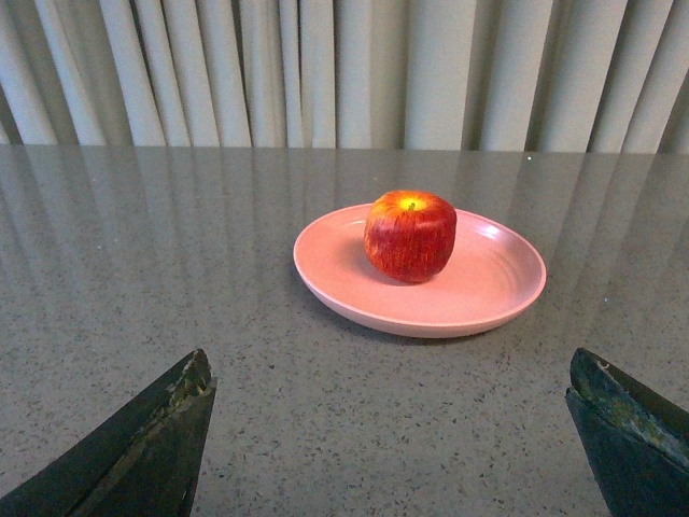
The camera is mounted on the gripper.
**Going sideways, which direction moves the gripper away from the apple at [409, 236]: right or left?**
left

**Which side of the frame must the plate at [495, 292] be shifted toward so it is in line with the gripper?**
left

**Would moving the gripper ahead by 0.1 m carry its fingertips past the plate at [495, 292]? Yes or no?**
no

